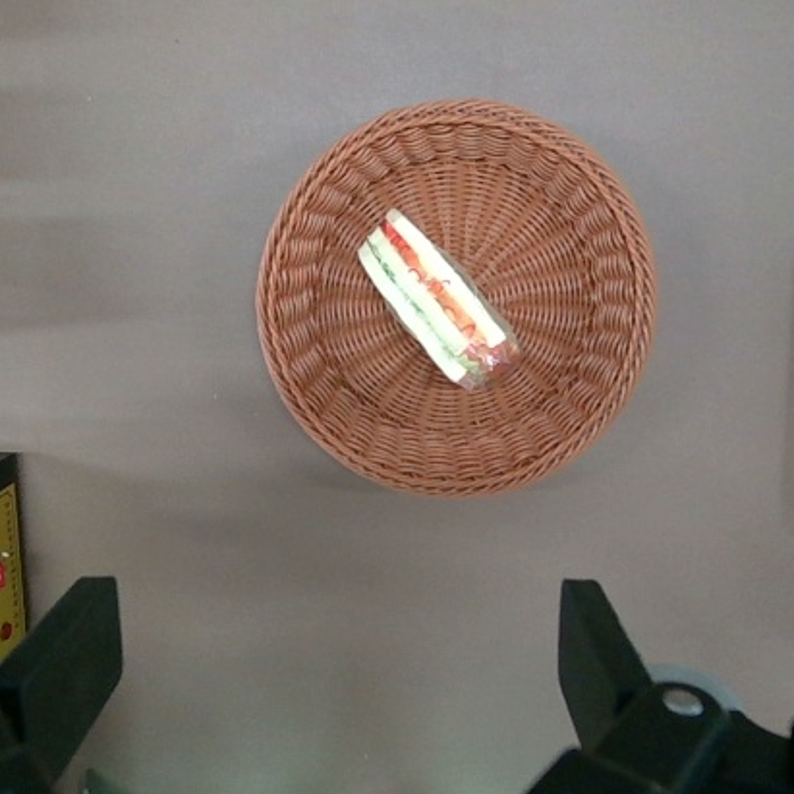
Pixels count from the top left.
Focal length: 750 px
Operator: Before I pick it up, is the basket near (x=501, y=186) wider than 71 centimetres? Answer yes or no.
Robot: no
